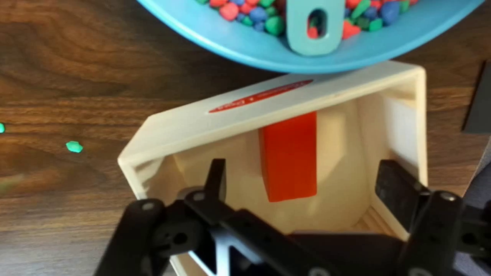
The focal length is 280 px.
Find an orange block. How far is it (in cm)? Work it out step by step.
Position in the image: (292, 156)
Edges: (261, 160), (316, 154)
Span in pixels = √((316 - 261)² + (160 - 154)²) = 55 px
True span ≈ 3.1 cm
Distance = focal length × true span / span in pixels = 280 × 3.1 / 55 = 15.8 cm
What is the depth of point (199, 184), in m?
0.190
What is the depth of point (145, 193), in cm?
12.0
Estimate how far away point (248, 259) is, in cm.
8.3
